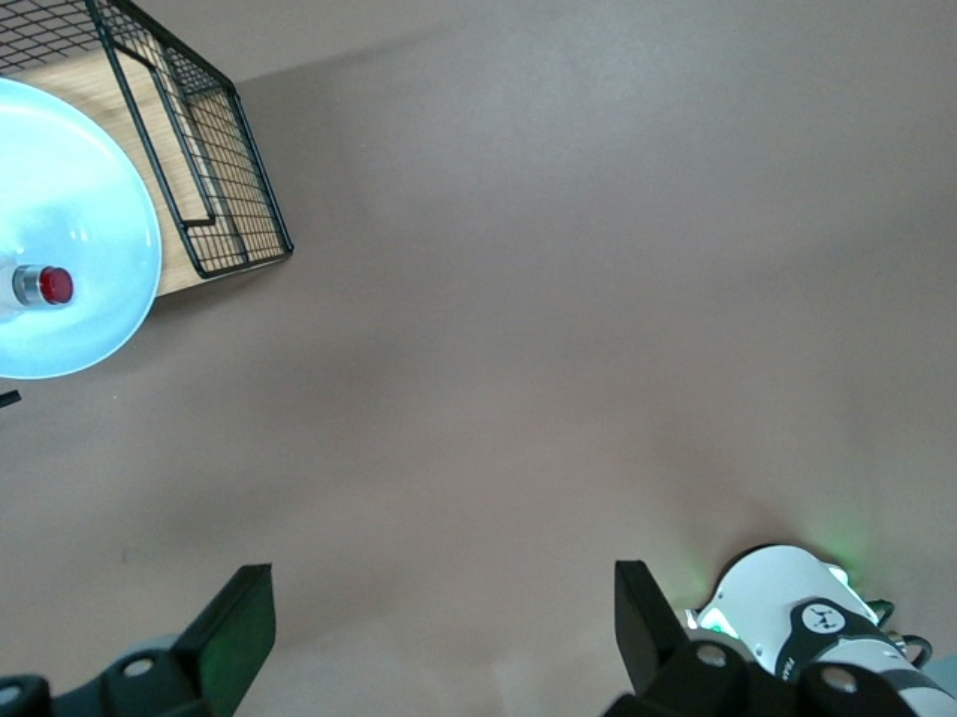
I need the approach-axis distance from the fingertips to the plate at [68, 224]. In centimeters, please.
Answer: 23 cm
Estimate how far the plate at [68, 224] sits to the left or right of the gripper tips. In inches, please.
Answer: left: 10 in
